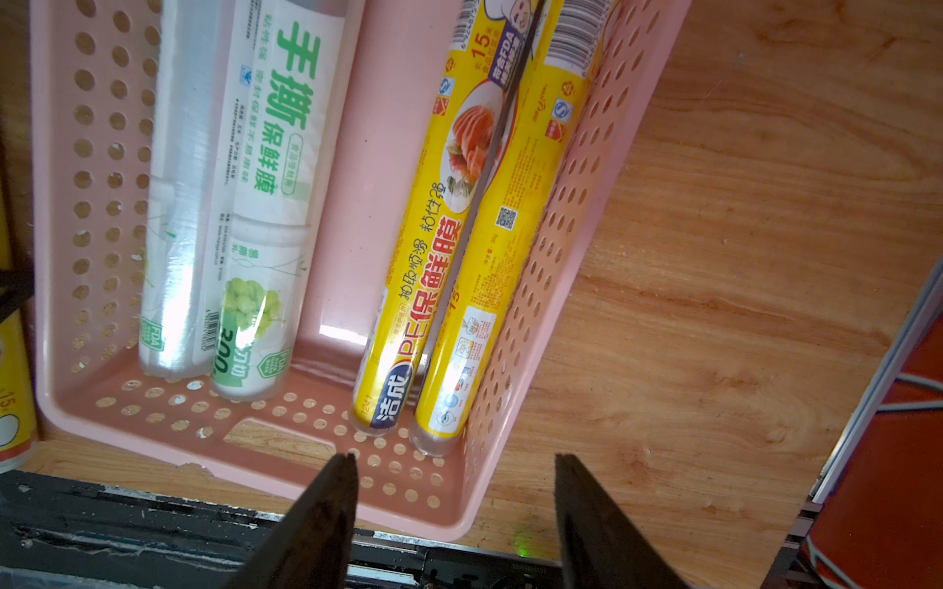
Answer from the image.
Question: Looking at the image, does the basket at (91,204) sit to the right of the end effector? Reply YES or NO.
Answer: NO.

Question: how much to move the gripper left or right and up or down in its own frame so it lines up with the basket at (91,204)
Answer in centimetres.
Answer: left: 19.9, up: 4.7

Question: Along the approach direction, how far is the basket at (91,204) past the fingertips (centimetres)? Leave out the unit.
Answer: 11.1

